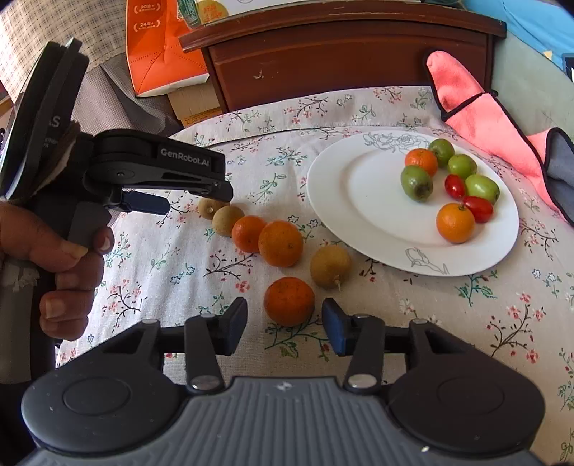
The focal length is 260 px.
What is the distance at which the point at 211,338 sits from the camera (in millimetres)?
80

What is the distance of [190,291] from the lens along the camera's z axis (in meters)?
0.205

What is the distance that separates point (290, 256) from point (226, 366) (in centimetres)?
8.7

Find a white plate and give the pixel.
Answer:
(358, 200)

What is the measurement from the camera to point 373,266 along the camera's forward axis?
0.601 ft

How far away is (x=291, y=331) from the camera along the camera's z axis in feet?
0.546

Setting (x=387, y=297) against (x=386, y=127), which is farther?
(x=386, y=127)

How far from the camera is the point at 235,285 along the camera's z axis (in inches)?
7.90

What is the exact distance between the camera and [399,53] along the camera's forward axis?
0.286 metres

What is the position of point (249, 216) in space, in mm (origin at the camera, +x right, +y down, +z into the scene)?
(-27, -20, 210)

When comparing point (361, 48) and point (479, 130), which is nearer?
point (479, 130)

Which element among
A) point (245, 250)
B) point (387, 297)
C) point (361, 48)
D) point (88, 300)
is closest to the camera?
point (88, 300)

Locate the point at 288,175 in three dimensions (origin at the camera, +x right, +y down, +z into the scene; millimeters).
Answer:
(5, -68, 274)

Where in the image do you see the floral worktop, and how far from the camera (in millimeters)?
[478,317], 140 millimeters

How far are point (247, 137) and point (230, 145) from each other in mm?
27

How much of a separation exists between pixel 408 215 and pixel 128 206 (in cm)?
24.3

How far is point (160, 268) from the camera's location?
22.9 cm

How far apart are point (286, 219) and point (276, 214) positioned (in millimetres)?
12

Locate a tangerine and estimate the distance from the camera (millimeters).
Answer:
(288,301), 154 millimeters

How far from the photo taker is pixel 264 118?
347mm
